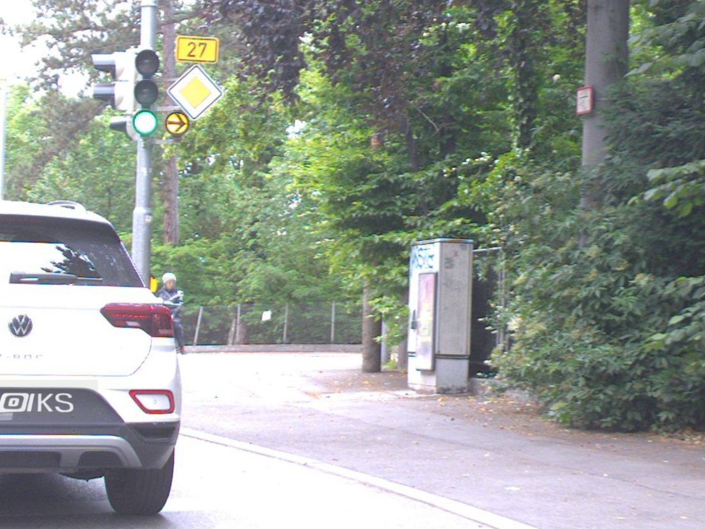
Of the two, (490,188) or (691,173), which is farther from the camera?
(490,188)

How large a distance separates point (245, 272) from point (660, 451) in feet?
149

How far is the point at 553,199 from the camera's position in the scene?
56.3ft

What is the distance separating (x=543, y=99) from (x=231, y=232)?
46388mm

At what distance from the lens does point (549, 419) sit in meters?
16.9

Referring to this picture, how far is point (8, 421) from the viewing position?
9535mm

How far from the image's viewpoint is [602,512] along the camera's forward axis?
1137 cm

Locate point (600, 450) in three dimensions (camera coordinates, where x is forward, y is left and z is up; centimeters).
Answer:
(1467, -166, -124)

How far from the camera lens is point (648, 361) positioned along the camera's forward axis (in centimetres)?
1525

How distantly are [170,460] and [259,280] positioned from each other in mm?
49753

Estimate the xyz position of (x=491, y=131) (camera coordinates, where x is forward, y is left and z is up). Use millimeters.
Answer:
(21819, -1384, 1314)

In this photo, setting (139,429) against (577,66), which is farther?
(577,66)

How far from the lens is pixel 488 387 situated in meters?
19.7

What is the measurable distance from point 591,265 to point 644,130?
1785 mm

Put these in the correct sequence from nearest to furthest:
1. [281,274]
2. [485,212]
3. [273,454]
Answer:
1. [273,454]
2. [485,212]
3. [281,274]

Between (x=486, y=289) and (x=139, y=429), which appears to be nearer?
(x=139, y=429)

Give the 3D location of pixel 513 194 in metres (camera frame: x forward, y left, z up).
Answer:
(18.63, -1.36, 0.59)

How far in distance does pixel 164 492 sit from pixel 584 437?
220 inches

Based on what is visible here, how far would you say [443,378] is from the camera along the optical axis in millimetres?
20032

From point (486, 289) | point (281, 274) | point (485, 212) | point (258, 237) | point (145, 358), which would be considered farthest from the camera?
point (258, 237)

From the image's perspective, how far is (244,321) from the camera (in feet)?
202

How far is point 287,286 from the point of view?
2210 inches

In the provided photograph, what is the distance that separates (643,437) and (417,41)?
4255mm
